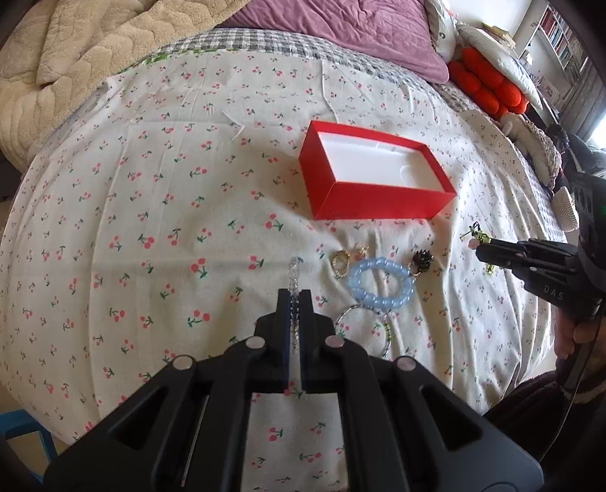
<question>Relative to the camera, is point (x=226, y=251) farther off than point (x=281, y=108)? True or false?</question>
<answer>false</answer>
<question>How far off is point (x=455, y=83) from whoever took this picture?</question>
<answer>0.638 metres</answer>
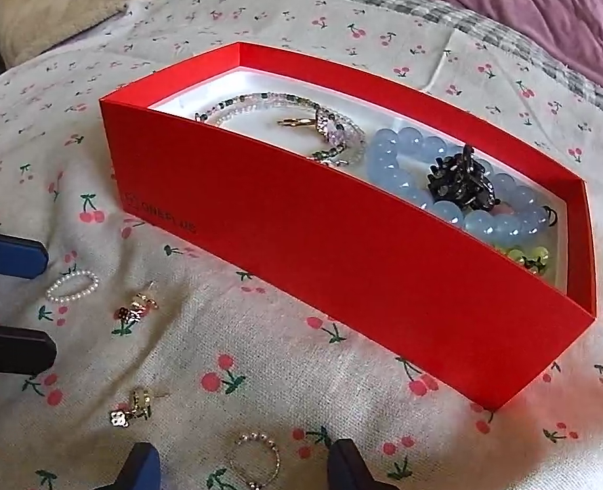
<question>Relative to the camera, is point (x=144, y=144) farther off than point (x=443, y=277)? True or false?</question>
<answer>true</answer>
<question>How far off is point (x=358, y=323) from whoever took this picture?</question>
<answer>0.135 metres</answer>
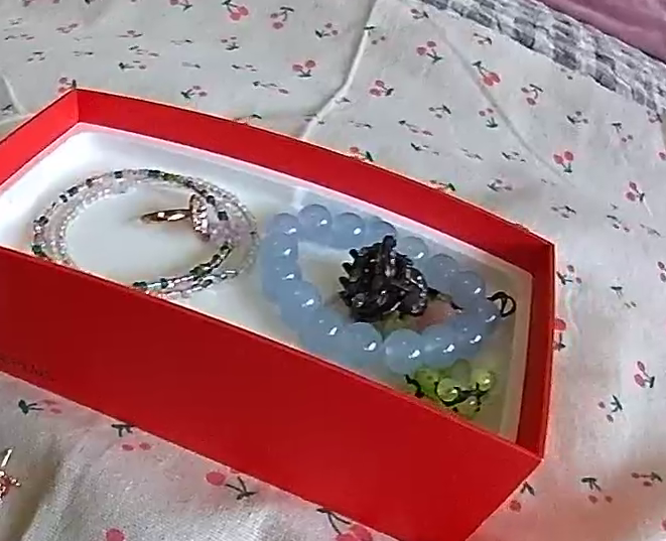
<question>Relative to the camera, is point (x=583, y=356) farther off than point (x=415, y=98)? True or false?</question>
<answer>false</answer>
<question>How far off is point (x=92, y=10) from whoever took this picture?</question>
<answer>0.381 metres</answer>
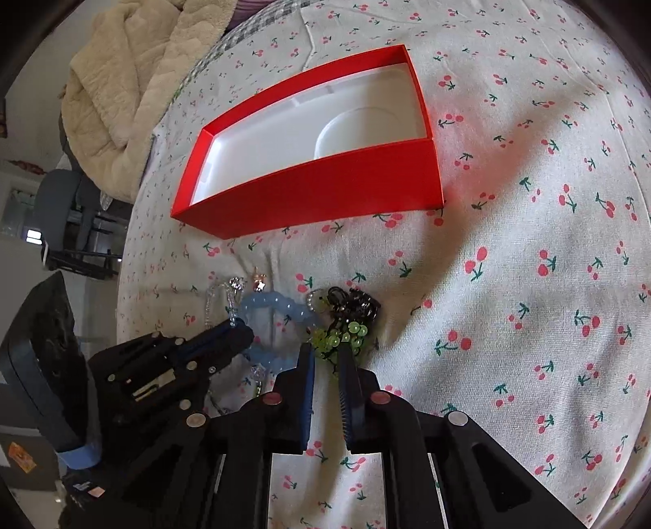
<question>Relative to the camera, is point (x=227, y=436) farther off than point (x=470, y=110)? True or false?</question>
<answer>false</answer>
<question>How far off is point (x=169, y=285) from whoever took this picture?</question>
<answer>0.227 metres</answer>
